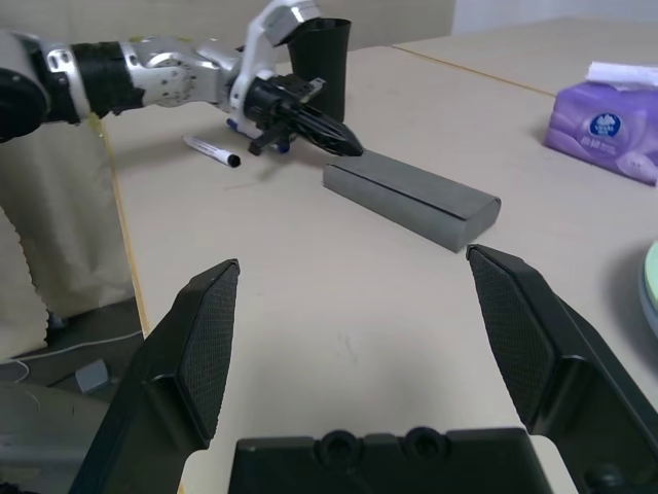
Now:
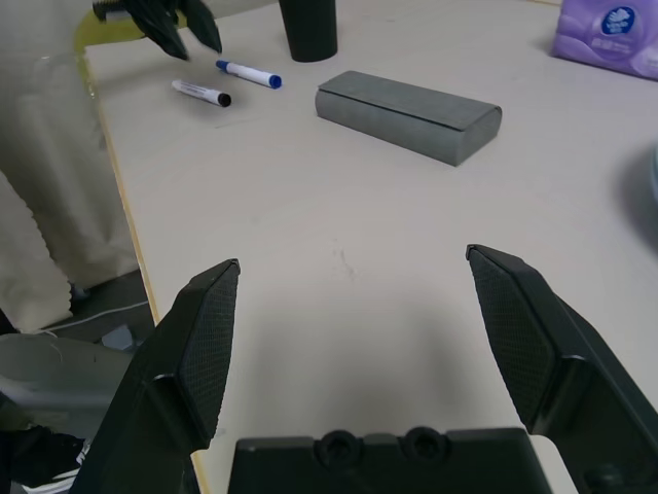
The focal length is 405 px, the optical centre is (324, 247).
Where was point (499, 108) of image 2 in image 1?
[498, 200]
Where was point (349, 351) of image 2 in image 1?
hidden
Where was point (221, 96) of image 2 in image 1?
[231, 157]
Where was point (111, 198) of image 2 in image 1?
[102, 229]
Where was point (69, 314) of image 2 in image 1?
[43, 344]
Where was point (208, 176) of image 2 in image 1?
[216, 241]
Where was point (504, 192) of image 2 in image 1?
hidden
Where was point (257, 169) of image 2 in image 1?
[265, 238]
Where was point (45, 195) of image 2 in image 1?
[36, 221]
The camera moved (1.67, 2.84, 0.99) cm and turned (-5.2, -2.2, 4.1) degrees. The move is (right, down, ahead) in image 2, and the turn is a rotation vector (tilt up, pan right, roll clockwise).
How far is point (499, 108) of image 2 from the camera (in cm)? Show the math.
Match in image 1: (498, 200)
Lens distortion: small
Corrected for the turn = (498, 200) rotated by (5.2, 2.2, -4.1) degrees = (514, 148)
Shift in y = 148 - 108 = 40 px
Pixels from centre = 148 - 247 = -99 px
Depth = (focal length × move down - pixels from centre × move ahead) / shift = (405 × 2.84 - (-99) × 0.99) / 40 = (1150.2 - (-98.01)) / 40 = 1248.21 / 40 = 31.2 cm
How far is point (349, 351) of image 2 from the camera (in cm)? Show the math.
Match in image 1: hidden, so can't triangulate
Estimated depth ≈ 20.2 cm
